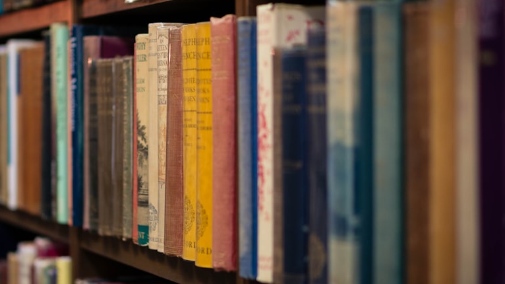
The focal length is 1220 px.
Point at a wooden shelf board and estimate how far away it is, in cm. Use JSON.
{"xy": [161, 265], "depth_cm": 110.0}
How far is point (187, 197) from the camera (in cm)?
100.2
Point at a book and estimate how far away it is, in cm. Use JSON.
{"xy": [442, 141], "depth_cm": 74.8}
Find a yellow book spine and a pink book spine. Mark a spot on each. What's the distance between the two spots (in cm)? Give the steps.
Yellow book spine: at (204, 147), depth ≈ 98.3 cm
Pink book spine: at (223, 141), depth ≈ 95.9 cm
Difference in the image plane ≈ 1.6 cm
Depth difference = 98.3 - 95.9 = 2.4 cm
Straight-line distance = √(difference in the image plane² + depth difference²) = √(1.6² + 2.4²) = 2.9 cm
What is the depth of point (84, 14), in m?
1.260
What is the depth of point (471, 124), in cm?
73.3
